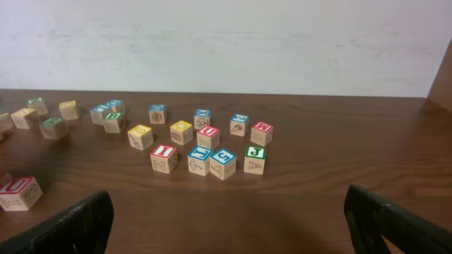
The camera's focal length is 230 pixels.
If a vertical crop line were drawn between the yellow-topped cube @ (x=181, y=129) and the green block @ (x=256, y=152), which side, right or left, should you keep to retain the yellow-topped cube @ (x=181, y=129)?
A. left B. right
A. left
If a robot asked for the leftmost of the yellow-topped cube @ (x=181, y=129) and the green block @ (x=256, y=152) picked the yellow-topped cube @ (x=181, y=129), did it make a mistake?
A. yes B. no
B. no
